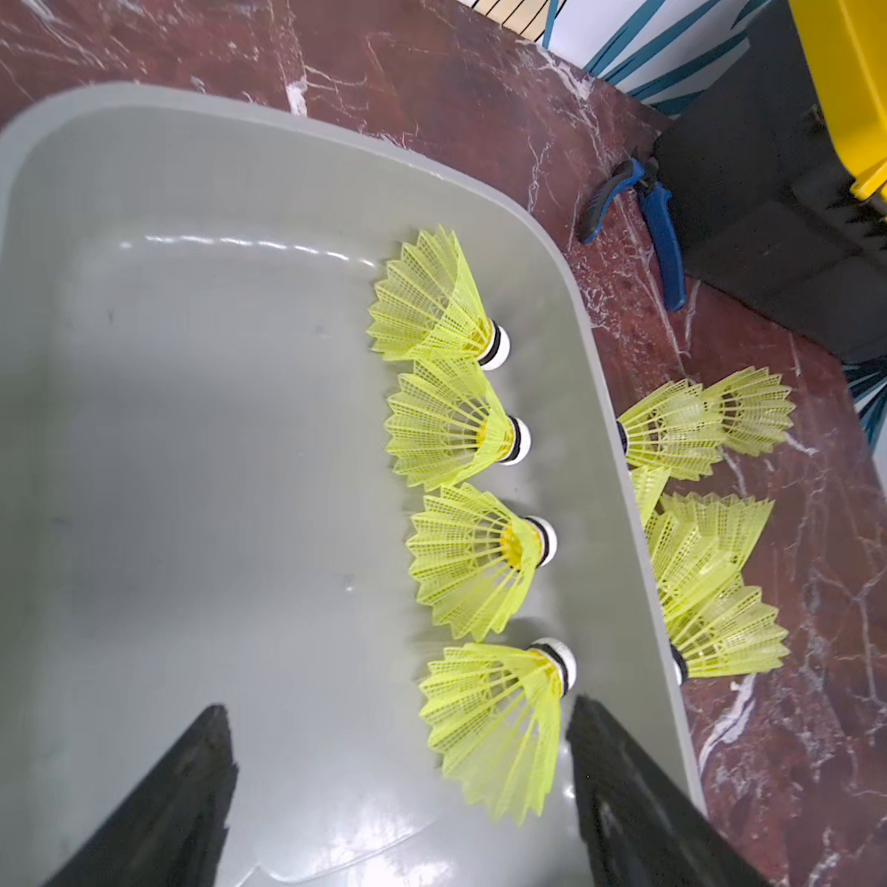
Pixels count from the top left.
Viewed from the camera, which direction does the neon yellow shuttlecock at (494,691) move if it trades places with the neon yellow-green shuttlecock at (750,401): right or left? Right.
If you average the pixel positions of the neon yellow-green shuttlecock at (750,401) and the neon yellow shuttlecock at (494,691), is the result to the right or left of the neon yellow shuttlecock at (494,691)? Right.
